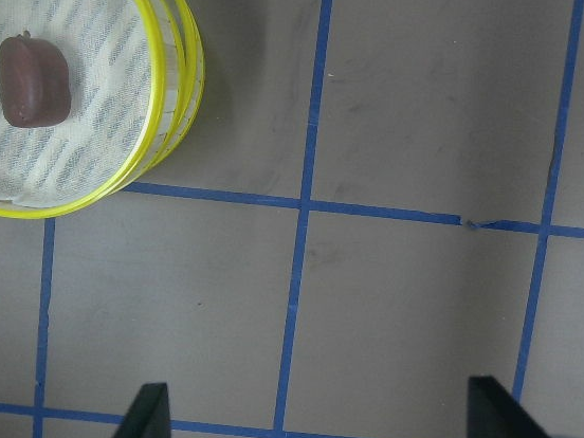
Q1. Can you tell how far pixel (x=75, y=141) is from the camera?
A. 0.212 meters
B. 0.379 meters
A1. B.

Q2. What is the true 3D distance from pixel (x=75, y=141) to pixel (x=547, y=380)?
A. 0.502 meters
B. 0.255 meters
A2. A.

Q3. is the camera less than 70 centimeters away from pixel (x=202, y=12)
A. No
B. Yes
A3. B.

